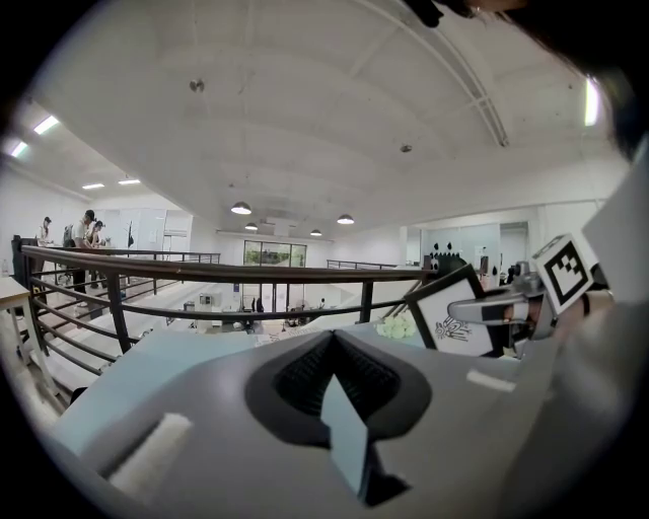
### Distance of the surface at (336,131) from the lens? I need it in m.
2.622m

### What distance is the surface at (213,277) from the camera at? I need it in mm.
542mm

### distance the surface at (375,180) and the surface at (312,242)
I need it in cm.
383.1cm

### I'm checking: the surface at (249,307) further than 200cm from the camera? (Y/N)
Y

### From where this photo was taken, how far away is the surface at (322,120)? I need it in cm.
235.3cm

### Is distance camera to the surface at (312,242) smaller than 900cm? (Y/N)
Y

